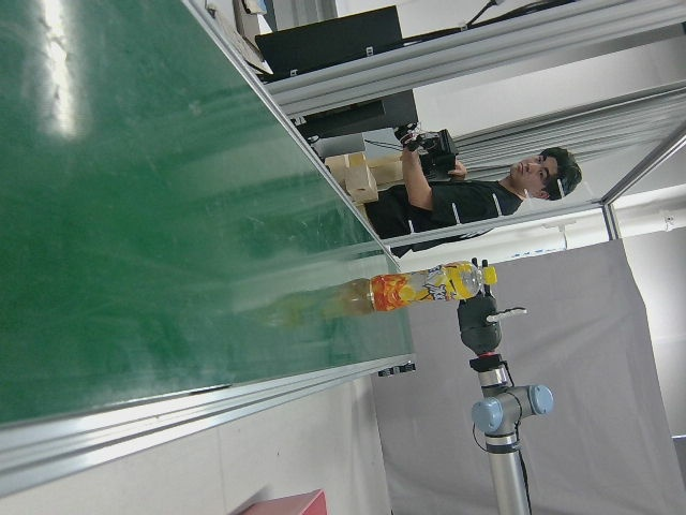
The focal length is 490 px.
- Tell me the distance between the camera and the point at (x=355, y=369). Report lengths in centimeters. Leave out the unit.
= 65.5
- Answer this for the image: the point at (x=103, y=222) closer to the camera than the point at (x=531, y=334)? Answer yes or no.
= Yes
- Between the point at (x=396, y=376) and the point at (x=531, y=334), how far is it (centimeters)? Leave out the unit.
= 48.0
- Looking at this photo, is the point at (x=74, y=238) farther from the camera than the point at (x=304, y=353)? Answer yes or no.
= No
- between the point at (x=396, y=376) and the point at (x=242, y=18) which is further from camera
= point at (x=396, y=376)
